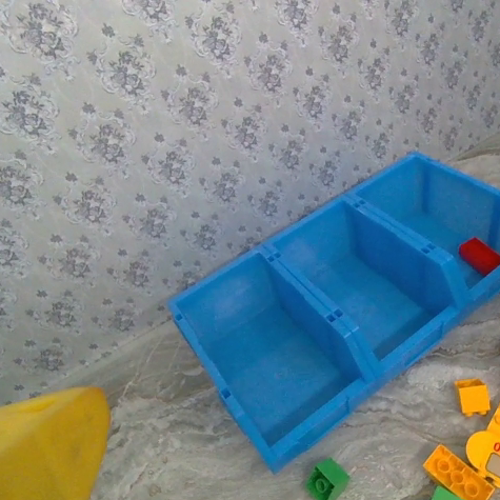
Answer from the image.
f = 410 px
offset fingertips→the green lego at (327, 481), gripper frame, all three axes It's 1.9 cm right, 33.8 cm down and 22.3 cm forward.
